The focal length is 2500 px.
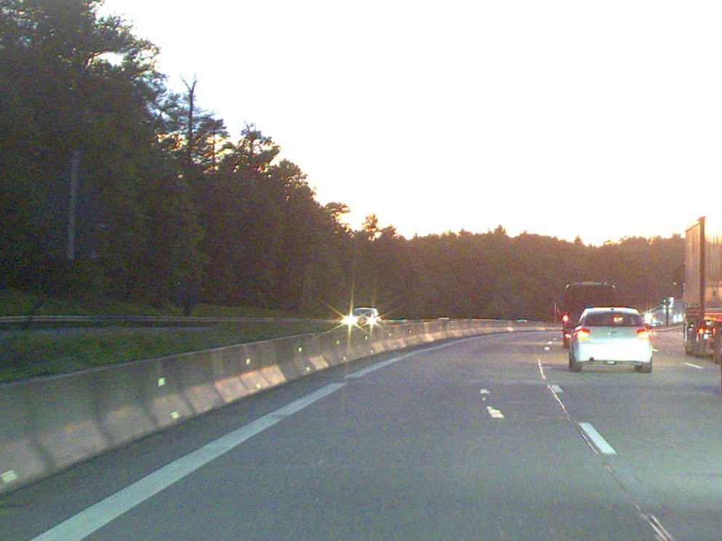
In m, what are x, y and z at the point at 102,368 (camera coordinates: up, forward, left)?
(-0.93, 24.09, 2.47)

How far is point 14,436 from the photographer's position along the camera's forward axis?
19.6m

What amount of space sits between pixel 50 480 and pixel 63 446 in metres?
1.58

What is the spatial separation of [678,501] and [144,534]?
441 cm

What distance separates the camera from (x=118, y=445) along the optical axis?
23.2 metres

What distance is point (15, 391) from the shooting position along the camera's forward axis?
19.8 m

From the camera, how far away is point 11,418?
19.4 meters

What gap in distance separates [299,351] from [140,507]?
95.1ft

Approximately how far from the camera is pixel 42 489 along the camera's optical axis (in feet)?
59.8

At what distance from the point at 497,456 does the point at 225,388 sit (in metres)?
11.2

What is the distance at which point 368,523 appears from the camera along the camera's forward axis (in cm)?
1580

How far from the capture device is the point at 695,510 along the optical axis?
16.8 meters

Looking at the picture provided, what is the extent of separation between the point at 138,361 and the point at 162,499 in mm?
8928

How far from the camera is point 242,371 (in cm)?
3592

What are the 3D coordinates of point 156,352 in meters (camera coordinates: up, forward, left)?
(-0.90, 27.76, 2.26)

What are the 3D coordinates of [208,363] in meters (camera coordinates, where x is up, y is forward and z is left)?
(-1.18, 32.35, 1.96)

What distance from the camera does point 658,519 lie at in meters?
16.2
